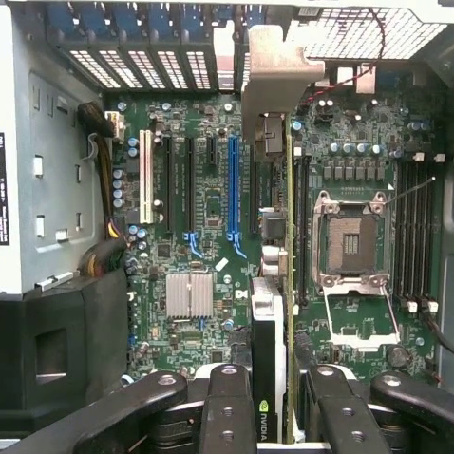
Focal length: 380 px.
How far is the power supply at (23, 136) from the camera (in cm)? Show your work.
Real size ≈ 15.3 cm
Opposite edges: (23, 34), (23, 293)
Size in pixels = 293 − 34 = 259 px
Distance from the camera = focal length × real size / size in pixels = 380 × 15.3 / 259 = 22.4 cm
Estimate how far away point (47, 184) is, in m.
0.249
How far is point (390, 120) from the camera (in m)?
0.361
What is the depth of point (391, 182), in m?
0.365
